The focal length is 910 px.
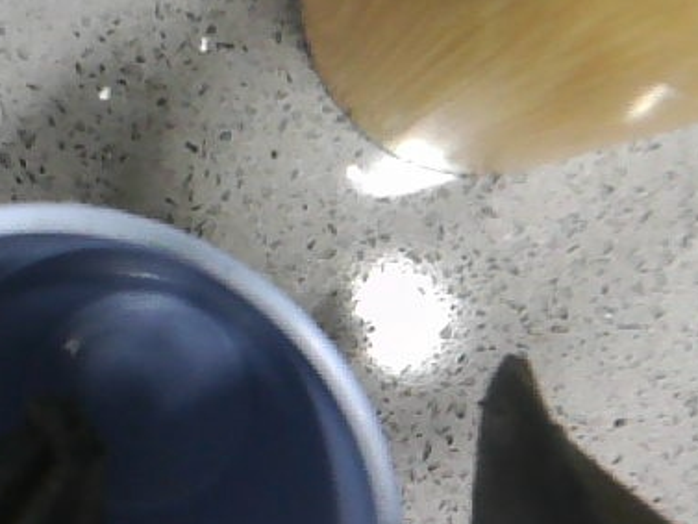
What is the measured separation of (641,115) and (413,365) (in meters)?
0.106

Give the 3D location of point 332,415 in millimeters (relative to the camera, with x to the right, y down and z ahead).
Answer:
(-2, 20, 115)

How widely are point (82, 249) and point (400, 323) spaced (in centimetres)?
10.1

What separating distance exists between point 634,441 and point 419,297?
6.1cm

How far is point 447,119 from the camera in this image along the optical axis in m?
0.144

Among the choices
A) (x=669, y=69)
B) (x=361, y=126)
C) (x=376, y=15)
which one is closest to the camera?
(x=669, y=69)

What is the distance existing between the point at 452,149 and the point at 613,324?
74 mm

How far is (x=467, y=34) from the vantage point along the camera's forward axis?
111 mm

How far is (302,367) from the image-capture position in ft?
0.370

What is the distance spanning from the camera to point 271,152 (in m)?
0.202

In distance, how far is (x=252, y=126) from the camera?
201 millimetres

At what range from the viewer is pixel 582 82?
10.5 centimetres

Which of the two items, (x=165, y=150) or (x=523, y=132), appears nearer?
(x=523, y=132)

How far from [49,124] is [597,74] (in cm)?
13.3

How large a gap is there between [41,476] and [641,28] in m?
0.077

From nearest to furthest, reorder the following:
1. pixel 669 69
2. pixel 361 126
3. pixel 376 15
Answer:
pixel 669 69 → pixel 376 15 → pixel 361 126

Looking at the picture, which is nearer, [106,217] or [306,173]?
[106,217]

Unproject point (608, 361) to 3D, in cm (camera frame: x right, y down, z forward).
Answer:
(6.0, 2.3, 21.4)

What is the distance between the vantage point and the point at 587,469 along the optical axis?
0.318 feet

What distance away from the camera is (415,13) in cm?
11.9

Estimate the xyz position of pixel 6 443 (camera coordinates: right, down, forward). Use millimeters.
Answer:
(-39, 20, 101)

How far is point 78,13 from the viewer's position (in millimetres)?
196

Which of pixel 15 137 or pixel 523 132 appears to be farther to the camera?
pixel 15 137
